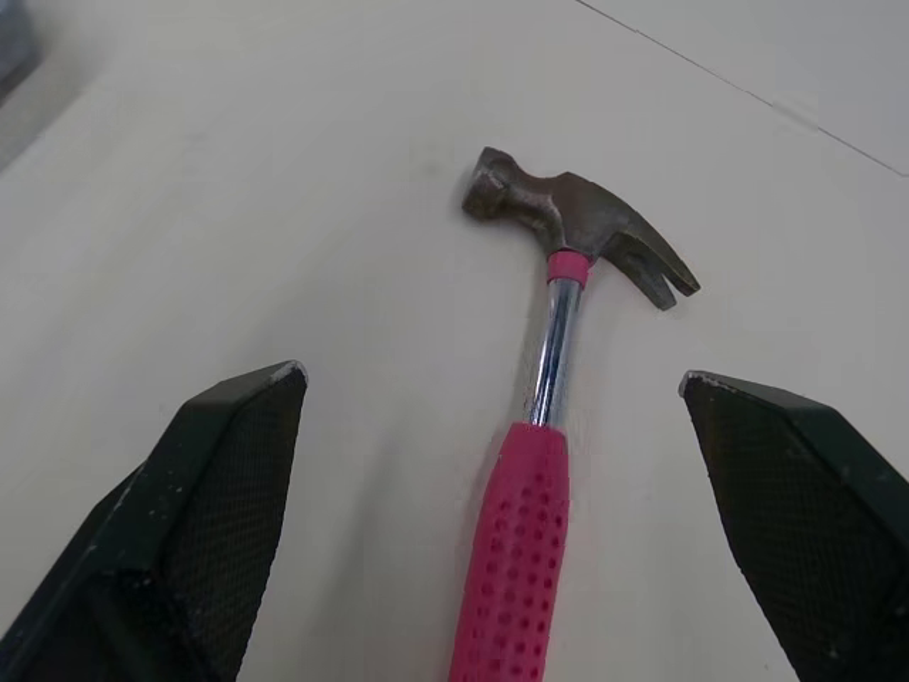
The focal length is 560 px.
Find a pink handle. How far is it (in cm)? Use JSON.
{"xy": [519, 539], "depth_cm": 13.2}
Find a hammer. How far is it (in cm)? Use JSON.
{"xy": [583, 223], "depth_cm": 16.6}
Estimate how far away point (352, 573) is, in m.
0.131
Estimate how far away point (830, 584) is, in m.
0.064
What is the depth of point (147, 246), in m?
0.145
